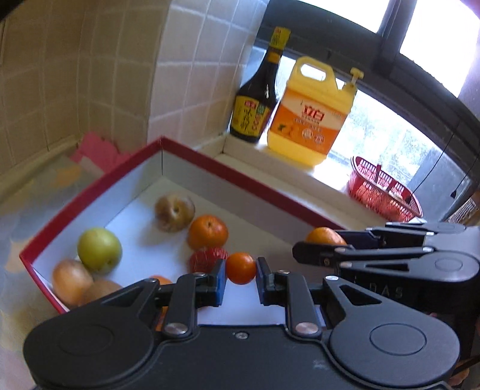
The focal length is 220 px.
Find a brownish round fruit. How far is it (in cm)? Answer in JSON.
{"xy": [174, 209], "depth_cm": 22.8}
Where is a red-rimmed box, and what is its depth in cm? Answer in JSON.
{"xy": [265, 222], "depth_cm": 27.4}
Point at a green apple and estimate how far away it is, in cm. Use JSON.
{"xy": [99, 248], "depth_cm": 17.2}
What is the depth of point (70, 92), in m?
0.256
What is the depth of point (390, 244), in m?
0.167
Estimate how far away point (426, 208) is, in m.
0.467
